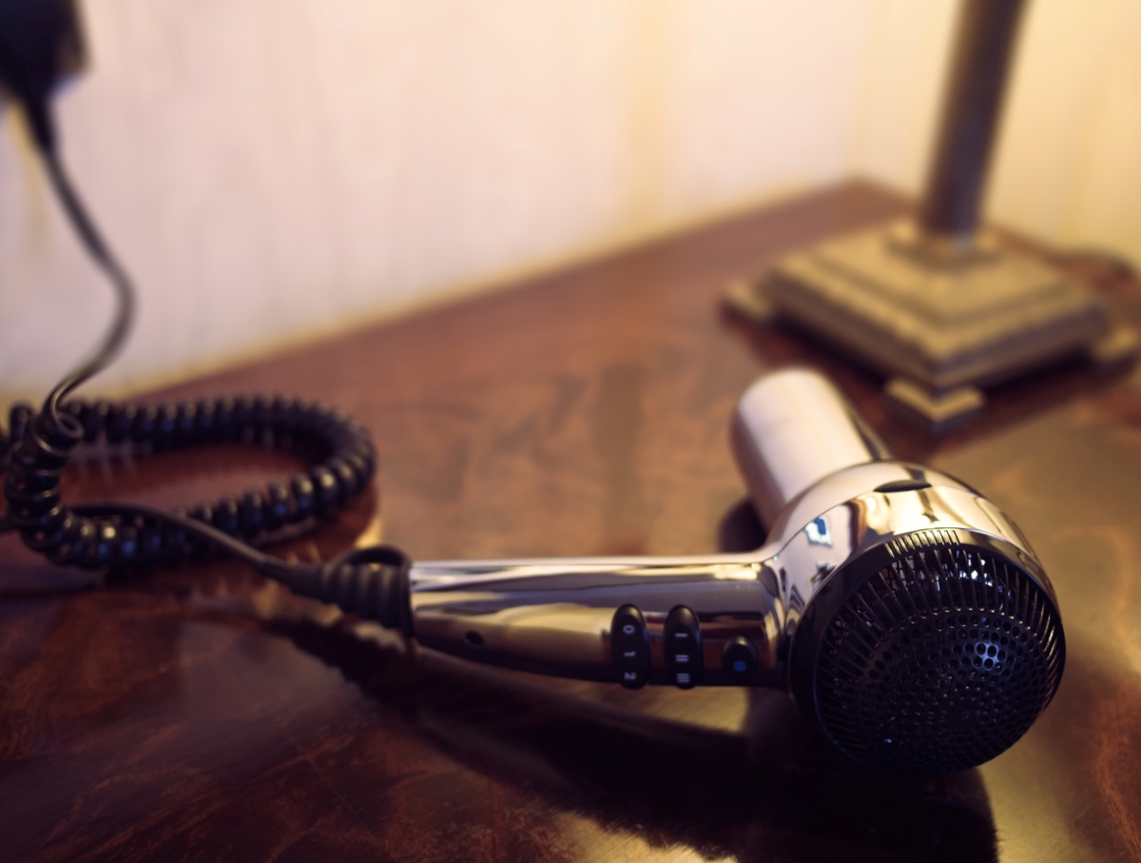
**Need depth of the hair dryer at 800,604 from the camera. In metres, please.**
It's roughly 0.456 m from the lens.

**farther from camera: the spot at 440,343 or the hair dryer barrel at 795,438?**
The spot at 440,343 is more distant.

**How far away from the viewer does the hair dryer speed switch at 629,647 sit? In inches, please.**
Roughly 18.7 in from the viewpoint.

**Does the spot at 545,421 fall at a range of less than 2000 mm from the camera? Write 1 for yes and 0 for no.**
1

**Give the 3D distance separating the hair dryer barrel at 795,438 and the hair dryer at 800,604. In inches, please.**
Roughly 3.8 in.

